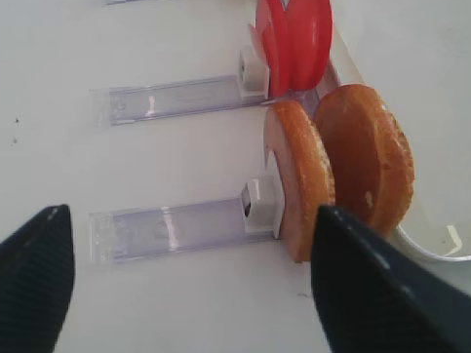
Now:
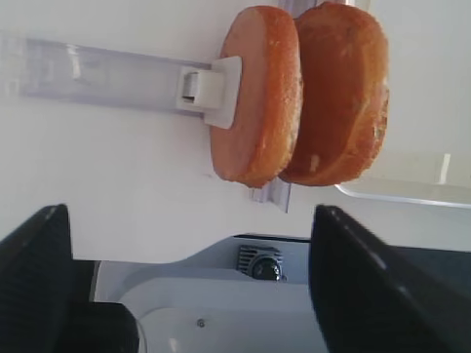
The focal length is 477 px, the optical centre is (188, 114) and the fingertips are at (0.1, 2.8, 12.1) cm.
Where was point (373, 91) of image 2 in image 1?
[376, 114]
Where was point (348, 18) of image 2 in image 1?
[340, 91]
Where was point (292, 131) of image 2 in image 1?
[321, 157]
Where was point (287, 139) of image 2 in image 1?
[320, 164]
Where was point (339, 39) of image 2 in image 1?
[340, 106]
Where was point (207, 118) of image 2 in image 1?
[274, 228]
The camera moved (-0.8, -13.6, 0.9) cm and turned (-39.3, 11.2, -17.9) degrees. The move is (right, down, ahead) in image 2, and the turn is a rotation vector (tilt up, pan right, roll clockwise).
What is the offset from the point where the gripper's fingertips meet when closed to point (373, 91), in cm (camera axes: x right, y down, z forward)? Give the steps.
In image 1: (376, 114)
Lens distortion: small
Corrected for the turn = (376, 114) rotated by (39.3, -11.2, 17.9) degrees = (350, -195)
Shift in y = -195 - 91 = -286 px
Pixels from centre = -195 - 114 = -309 px
Depth = (focal length * move down - pixels from centre * move ahead) / shift = (477 * (-13.6) - (-309) * 0.9) / (-286) = (-6487.2 - (-278.1)) / (-286) = -6209.1 / (-286) = 21.7 cm
Right of the camera = (x - centre x) * depth / focal length = (373 - 188) * 21.7 / 477 = 8.4 cm
Down from the camera = (y - centre y) * depth / focal length = (91 - 114) * 21.7 / 477 = -1.0 cm
Offset = (right, down, depth) - fingertips = (8.4, -1.0, 21.7) - (0.1, 2.8, 12.1) = (8.3, -3.8, 9.6) cm
Between the fingers? no
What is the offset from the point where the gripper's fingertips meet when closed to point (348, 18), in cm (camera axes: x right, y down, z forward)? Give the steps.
In image 1: (340, 91)
Lens distortion: small
Corrected for the turn = (340, 91) rotated by (39.3, -11.2, 17.9) degrees = (328, -243)
Shift in y = -243 - 18 = -261 px
Pixels from centre = -243 - 114 = -357 px
Depth = (focal length * move down - pixels from centre * move ahead) / shift = (477 * (-13.6) - (-357) * 0.9) / (-261) = (-6487.2 - (-321.3)) / (-261) = -6165.9 / (-261) = 23.6 cm
Right of the camera = (x - centre x) * depth / focal length = (348 - 188) * 23.6 / 477 = 7.9 cm
Down from the camera = (y - centre y) * depth / focal length = (18 - 114) * 23.6 / 477 = -4.7 cm
Offset = (right, down, depth) - fingertips = (7.9, -4.7, 23.6) - (0.1, 2.8, 12.1) = (7.8, -7.5, 11.5) cm
Between the fingers? no
